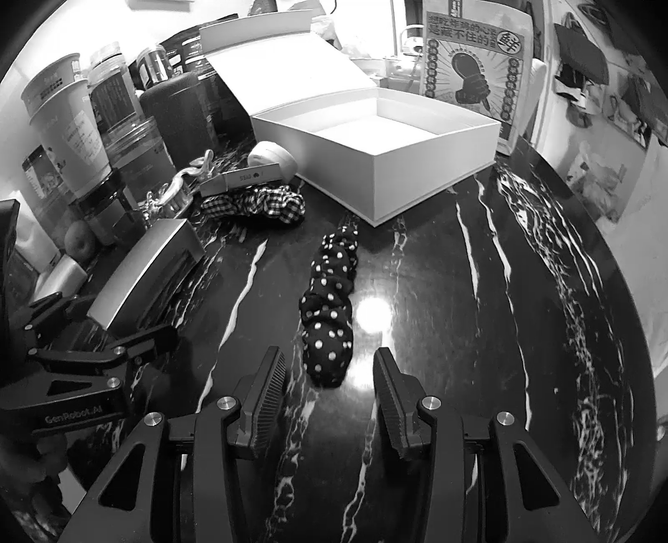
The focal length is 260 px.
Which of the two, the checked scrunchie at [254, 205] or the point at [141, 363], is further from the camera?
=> It's the checked scrunchie at [254, 205].
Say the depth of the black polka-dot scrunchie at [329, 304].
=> Approximately 13.0 centimeters.
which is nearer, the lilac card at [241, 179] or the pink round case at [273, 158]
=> It's the lilac card.
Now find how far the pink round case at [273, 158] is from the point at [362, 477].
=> 23.8 centimeters or so.
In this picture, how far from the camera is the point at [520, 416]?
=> Estimated at 9.5 centimeters.
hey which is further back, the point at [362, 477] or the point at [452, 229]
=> Farther: the point at [452, 229]
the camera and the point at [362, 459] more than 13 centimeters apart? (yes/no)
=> No.
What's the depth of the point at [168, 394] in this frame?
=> The depth is 12.5 centimeters.
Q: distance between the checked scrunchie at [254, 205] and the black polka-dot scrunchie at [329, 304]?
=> I'd say 11.1 centimeters.
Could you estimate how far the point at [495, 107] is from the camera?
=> Depth: 22.9 centimeters.
